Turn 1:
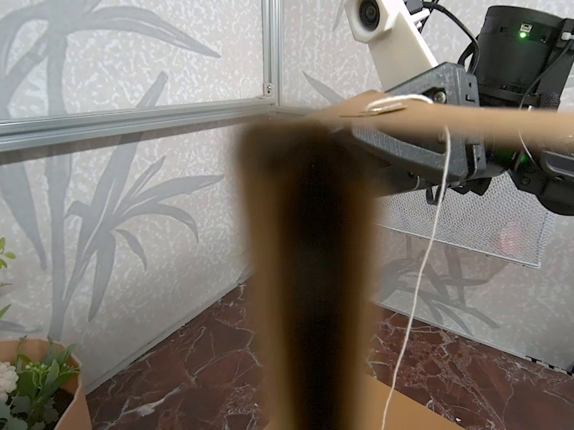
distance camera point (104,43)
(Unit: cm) 55.0 cm
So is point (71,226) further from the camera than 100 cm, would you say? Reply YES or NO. NO
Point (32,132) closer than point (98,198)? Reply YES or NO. YES
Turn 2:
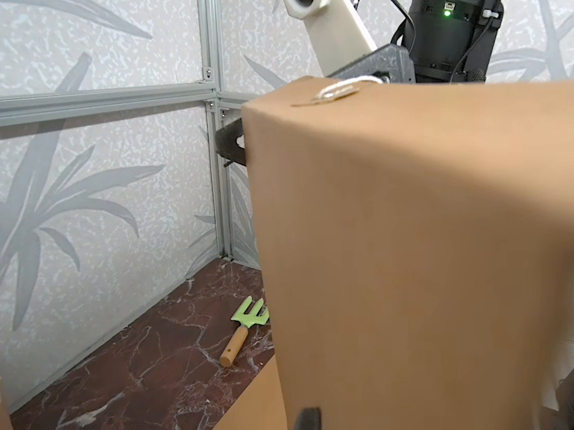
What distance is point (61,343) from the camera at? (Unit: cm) 62.9 cm
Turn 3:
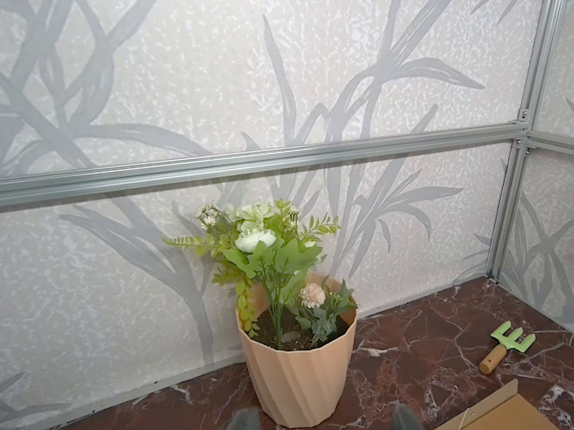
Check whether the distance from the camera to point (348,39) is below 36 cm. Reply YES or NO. NO
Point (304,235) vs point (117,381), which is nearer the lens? point (304,235)
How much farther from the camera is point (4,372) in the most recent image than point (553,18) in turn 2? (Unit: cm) 8.8 cm
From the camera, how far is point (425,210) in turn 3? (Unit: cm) 82.9 cm
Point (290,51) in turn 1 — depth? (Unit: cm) 80.9 cm
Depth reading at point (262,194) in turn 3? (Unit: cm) 66.6 cm
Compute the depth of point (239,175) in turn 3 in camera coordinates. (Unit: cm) 63.8 cm
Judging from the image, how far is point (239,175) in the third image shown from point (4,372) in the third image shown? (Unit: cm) 48.3 cm
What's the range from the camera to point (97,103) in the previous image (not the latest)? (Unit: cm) 58.3 cm
